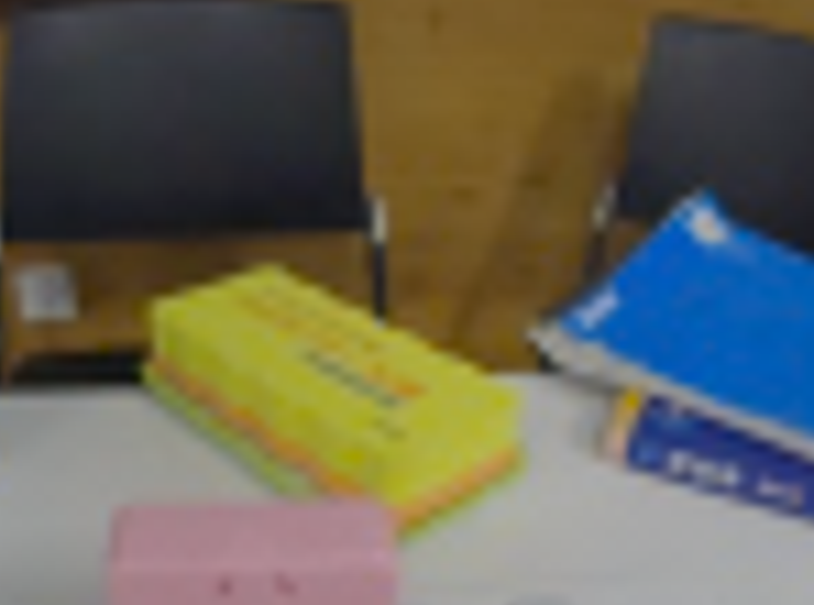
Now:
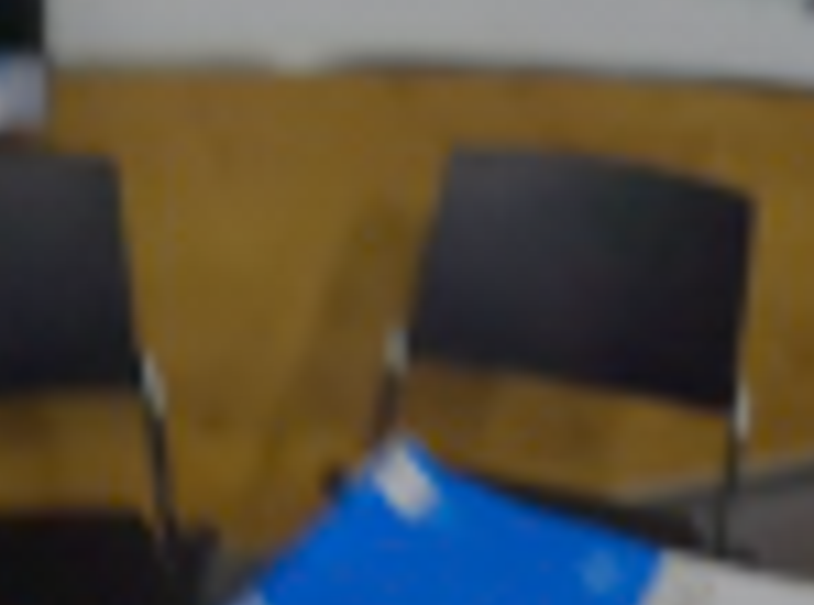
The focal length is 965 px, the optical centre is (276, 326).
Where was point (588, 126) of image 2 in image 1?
[773, 20]
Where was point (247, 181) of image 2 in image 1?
[456, 48]
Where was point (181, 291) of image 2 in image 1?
[387, 153]
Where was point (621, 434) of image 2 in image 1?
hidden
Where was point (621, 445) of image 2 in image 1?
hidden
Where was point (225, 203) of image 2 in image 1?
[434, 68]
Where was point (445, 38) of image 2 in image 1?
out of view
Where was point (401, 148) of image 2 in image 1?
[601, 26]
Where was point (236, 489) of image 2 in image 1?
hidden
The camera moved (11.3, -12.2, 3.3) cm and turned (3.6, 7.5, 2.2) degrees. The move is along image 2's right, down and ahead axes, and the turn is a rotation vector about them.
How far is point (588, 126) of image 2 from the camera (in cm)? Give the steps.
Same point in image 1: (773, 20)
Lens distortion: too large to triangulate
Depth by eye ≈ 150.8 cm
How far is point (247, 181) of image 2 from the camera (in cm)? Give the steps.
Same point in image 1: (456, 48)
Lens distortion: too large to triangulate
Depth by eye ≈ 140.1 cm
